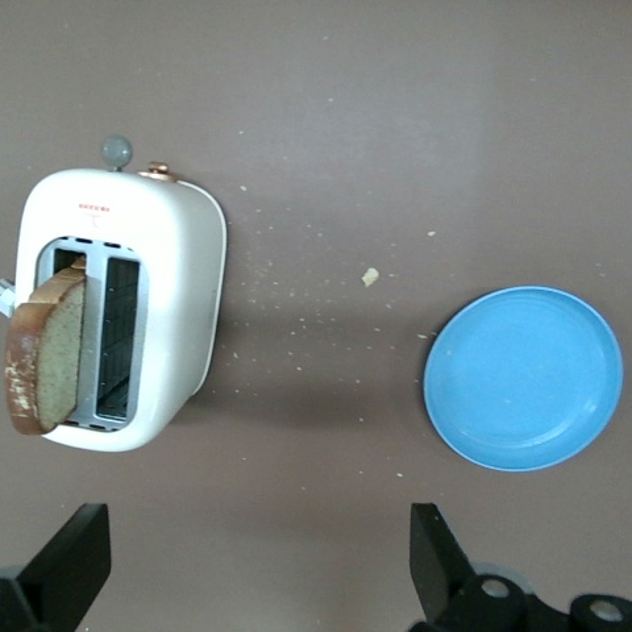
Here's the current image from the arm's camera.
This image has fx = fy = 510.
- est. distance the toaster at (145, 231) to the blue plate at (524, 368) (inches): 15.9
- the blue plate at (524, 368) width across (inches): 7.8
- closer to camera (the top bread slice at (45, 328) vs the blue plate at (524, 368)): top bread slice
